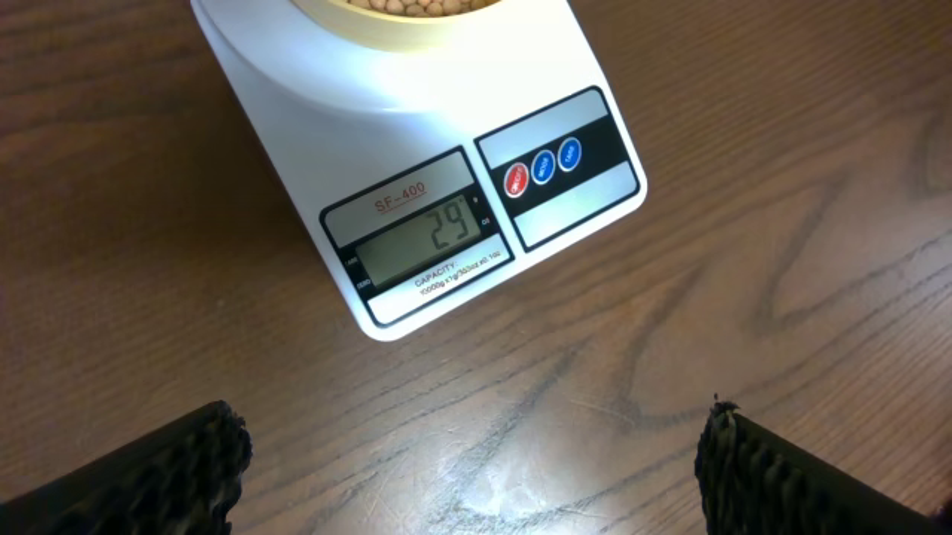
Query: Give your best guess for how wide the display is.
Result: about 19 mm
